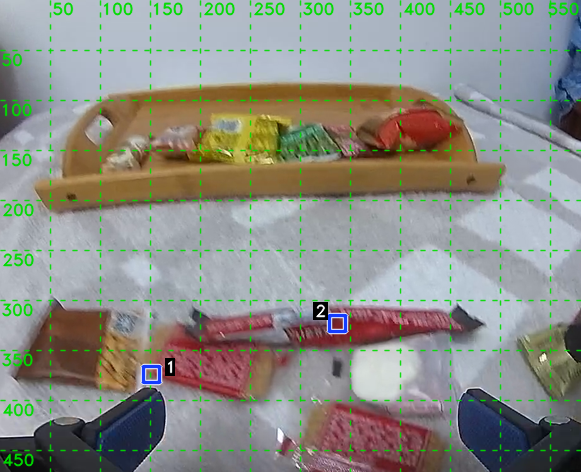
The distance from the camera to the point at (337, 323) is 9 inches.
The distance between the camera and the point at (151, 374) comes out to 9 inches.
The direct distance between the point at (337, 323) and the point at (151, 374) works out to 4 inches.
